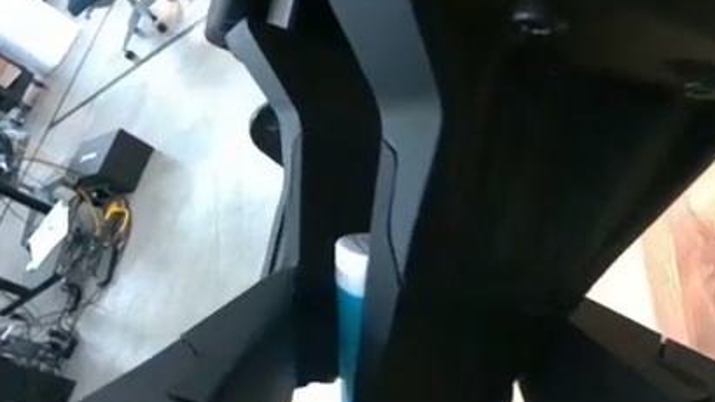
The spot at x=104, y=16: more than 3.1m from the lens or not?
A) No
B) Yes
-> B)
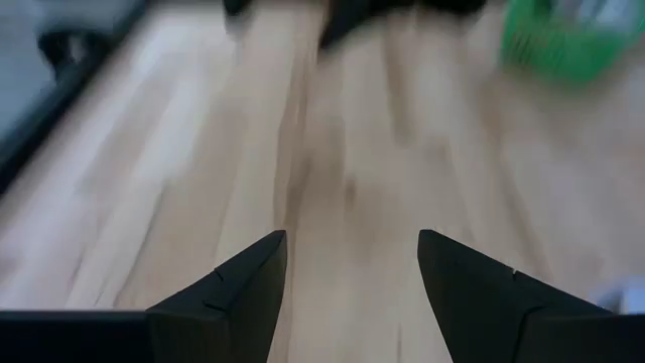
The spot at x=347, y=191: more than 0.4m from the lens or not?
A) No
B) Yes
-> A)
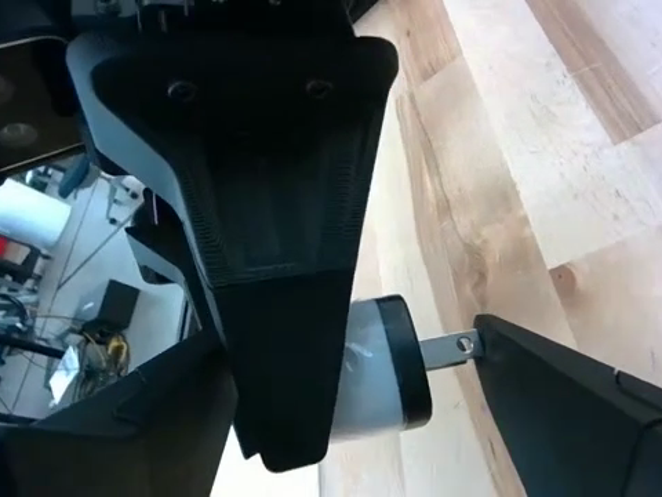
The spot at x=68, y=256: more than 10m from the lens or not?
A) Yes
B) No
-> B)
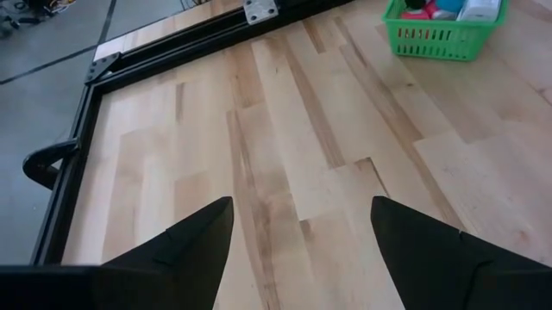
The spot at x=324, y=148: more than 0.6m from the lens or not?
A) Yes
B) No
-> B)
